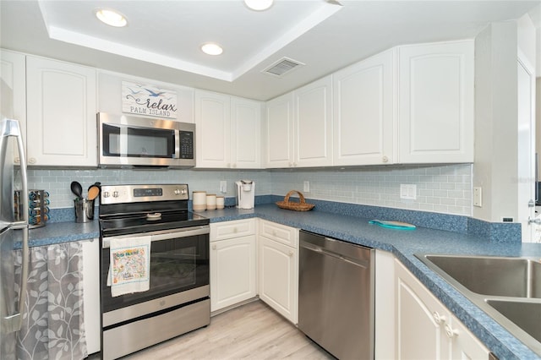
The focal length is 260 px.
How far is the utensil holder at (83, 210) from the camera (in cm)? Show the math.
Opposite edges: (84, 198), (84, 222)
Real size ~ 19.1 cm
Apparent size = 222 - 198 = 24 px
Depth = focal length * real size / apparent size = 260 * 19.1 / 24 = 206.9 cm
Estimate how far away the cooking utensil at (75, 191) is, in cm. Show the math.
Opposite edges: (77, 181), (78, 198)
Real size ~ 13.7 cm
Apparent size = sqrt((78 - 77)**2 + (198 - 181)**2) = 17 px
Depth = focal length * real size / apparent size = 260 * 13.7 / 17 = 209.5 cm
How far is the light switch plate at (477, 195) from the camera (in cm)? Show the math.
Opposite edges: (477, 186), (477, 207)
Real size ~ 12.6 cm
Apparent size = 207 - 186 = 21 px
Depth = focal length * real size / apparent size = 260 * 12.6 / 21 = 156.0 cm
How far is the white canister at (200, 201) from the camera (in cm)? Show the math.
Opposite edges: (199, 190), (199, 211)
Real size ~ 21.3 cm
Apparent size = 211 - 190 = 21 px
Depth = focal length * real size / apparent size = 260 * 21.3 / 21 = 263.7 cm
